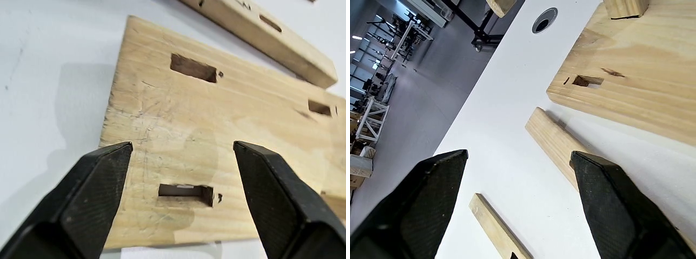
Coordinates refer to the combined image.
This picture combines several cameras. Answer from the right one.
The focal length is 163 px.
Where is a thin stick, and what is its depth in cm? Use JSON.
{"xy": [496, 229], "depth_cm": 21.7}
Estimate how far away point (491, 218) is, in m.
0.230
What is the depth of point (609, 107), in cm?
15.7
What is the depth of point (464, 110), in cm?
41.7
